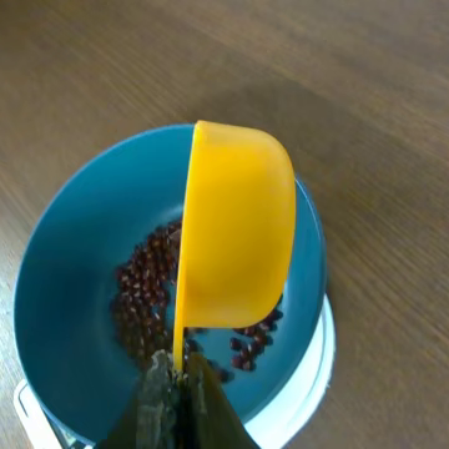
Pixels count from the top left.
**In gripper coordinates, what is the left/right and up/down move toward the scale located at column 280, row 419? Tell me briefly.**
Shift 5.1 centimetres to the right and 11.2 centimetres down.

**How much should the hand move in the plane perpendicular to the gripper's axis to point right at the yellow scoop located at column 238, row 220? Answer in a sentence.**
Move 1.4 centimetres to the right and 3.0 centimetres up to align with the yellow scoop located at column 238, row 220.

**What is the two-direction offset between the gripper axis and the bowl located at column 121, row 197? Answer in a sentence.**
It's 4.2 centimetres to the left and 2.4 centimetres down in the gripper's frame.

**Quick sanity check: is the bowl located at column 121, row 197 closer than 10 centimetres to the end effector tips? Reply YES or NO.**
NO

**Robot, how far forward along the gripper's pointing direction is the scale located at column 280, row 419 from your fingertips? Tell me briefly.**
8.0 centimetres from the fingertips.

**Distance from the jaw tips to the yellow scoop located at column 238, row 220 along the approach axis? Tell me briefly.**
Looks like 2.0 centimetres.

